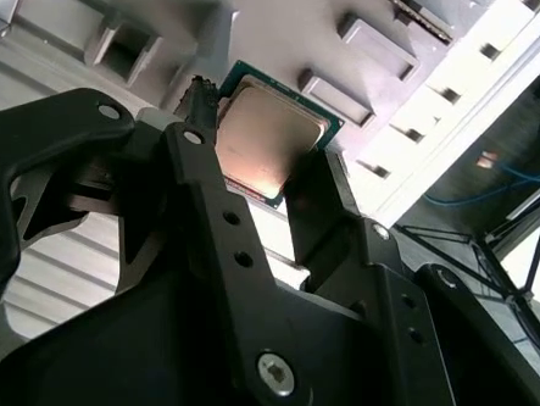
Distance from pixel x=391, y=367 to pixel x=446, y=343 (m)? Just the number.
0.037
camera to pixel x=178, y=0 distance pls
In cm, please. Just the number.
31.4
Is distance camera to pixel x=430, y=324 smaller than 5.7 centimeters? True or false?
false
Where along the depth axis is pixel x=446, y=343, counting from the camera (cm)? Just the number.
11.3
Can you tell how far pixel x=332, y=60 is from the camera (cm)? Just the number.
34.4
